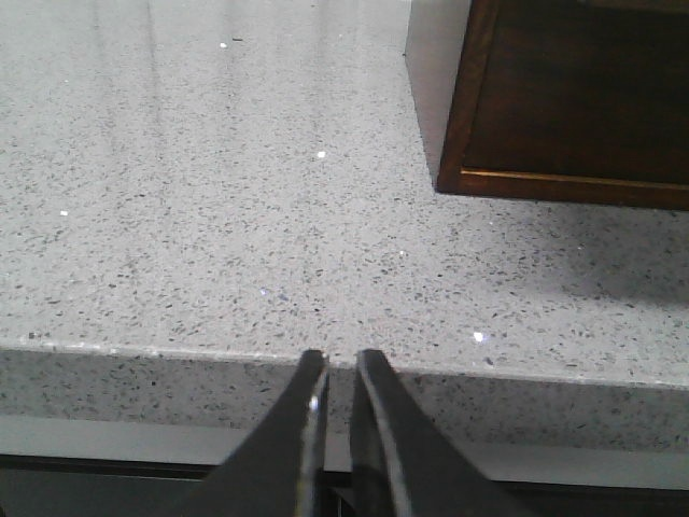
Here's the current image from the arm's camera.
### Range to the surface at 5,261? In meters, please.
Estimated at 0.217 meters.

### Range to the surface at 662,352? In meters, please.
Estimated at 0.197 meters.

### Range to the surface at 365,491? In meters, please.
Estimated at 0.092 meters.

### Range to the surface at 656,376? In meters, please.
Estimated at 0.188 meters.

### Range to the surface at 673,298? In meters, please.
Estimated at 0.223 meters.

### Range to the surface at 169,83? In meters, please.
Estimated at 0.395 meters.

